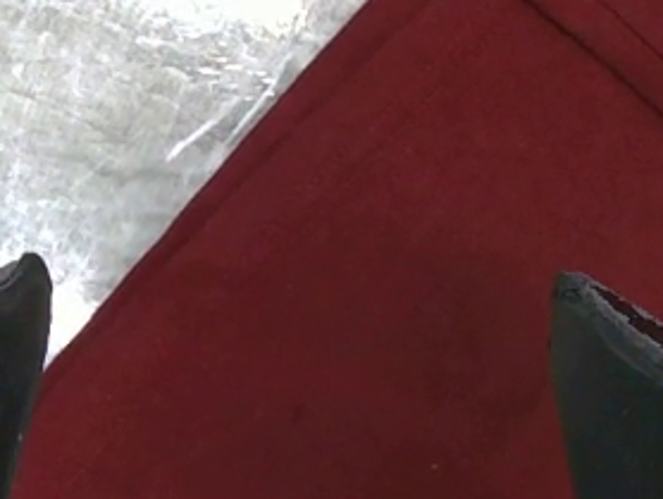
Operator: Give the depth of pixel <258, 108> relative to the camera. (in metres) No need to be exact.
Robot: around 0.24 metres
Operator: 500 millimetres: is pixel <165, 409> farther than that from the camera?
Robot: no
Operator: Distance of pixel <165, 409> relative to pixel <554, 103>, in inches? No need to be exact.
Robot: around 5 inches
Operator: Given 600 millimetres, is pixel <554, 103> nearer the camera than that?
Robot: yes
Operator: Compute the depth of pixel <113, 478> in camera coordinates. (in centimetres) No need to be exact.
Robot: around 25 centimetres
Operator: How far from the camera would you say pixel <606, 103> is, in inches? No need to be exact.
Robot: around 10 inches
